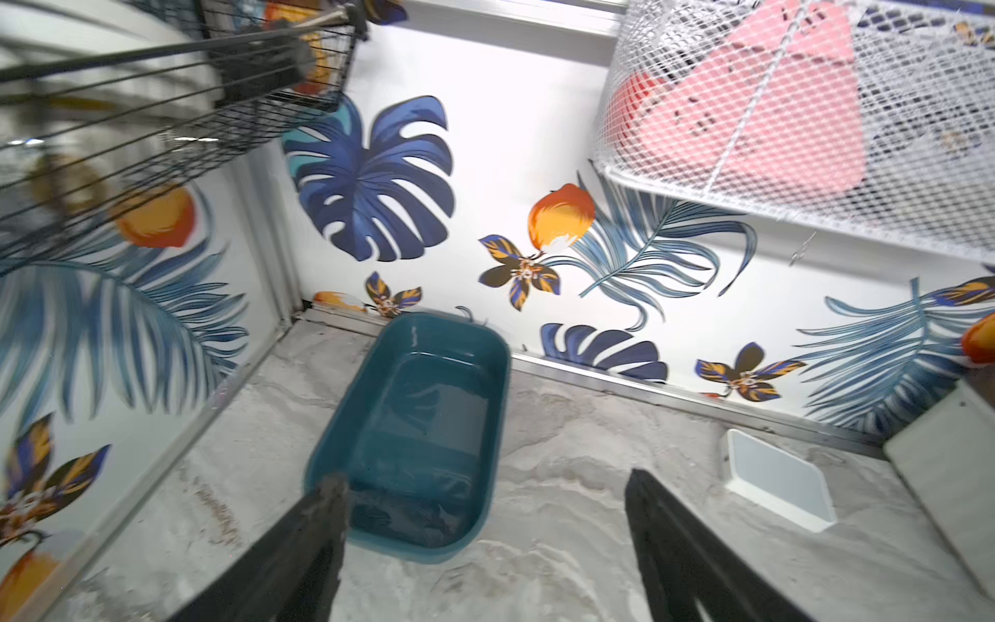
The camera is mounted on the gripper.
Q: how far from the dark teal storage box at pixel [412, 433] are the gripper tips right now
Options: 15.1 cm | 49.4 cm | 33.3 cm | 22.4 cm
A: 33.3 cm
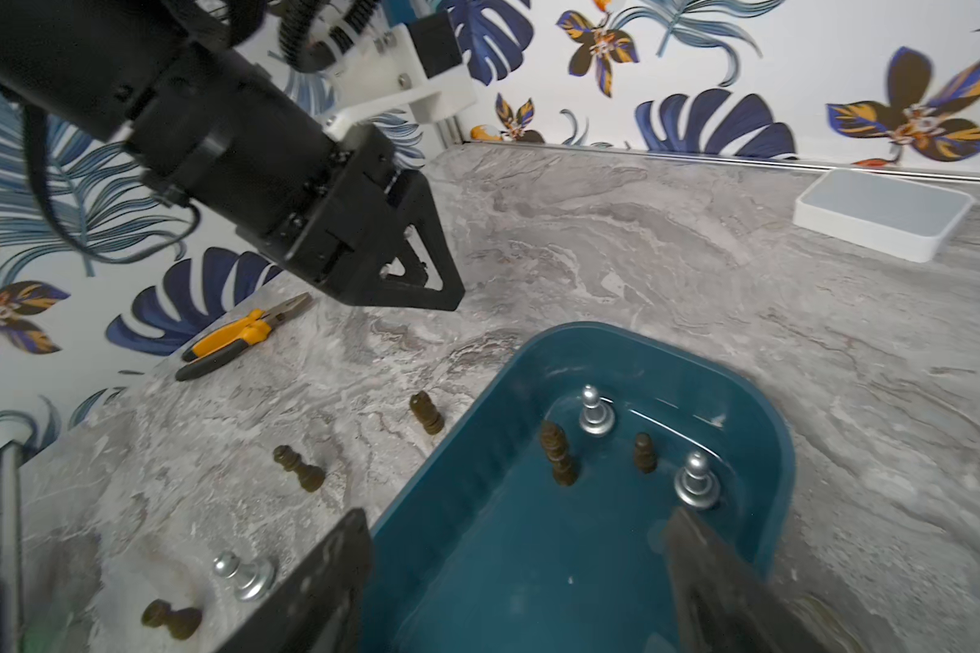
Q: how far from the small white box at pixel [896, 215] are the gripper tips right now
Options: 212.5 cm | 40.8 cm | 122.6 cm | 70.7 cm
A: 40.8 cm
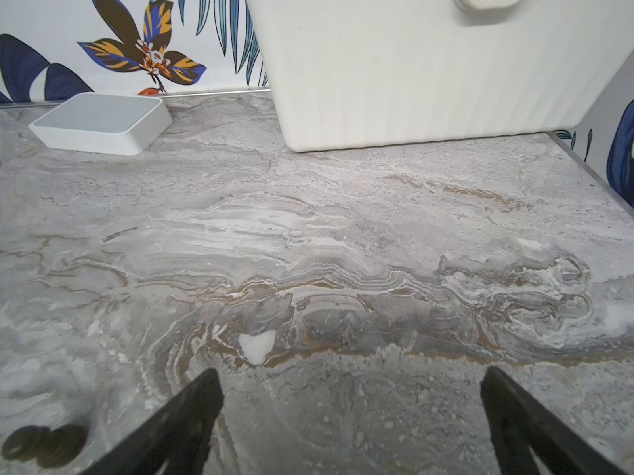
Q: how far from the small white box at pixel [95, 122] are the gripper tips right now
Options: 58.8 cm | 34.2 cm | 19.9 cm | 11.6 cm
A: 34.2 cm
